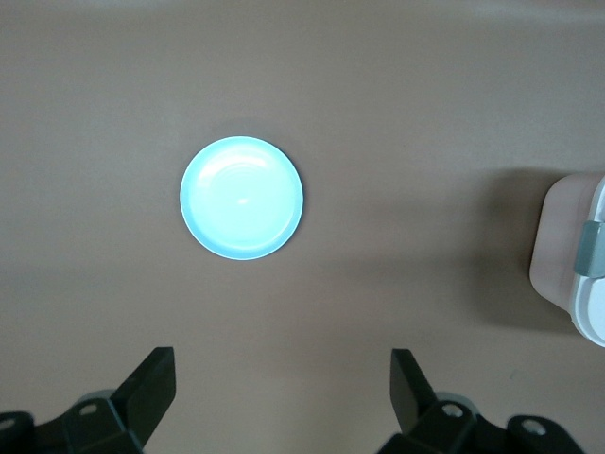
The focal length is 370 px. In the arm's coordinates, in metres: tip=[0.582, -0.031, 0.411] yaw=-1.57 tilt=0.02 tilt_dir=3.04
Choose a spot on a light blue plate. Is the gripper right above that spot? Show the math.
Light blue plate: pixel (240, 186)
Where the gripper would land: (299, 242)
Offset right in the picture ≈ -0.089 m
Offset up in the picture ≈ 0.089 m
Picture right, in the arm's axes = (cos(yaw), sin(yaw)) = (cos(-1.57), sin(-1.57)) = (0.001, -1.000)
Picture up, in the arm's axes = (-sin(yaw), cos(yaw)) = (1.000, 0.001)
Move = offset right * picture right + offset up * picture up = -0.089 * (0.001, -1.000) + 0.089 * (1.000, 0.001) = (0.089, 0.089) m
Target = tip + move = (0.582, -0.031) + (0.089, 0.089) = (0.671, 0.058) m
Length of the move = sqrt(0.089^2 + 0.089^2) = 0.126 m
Lined up (within 0.02 m)? 0.126 >= 0.02, so no
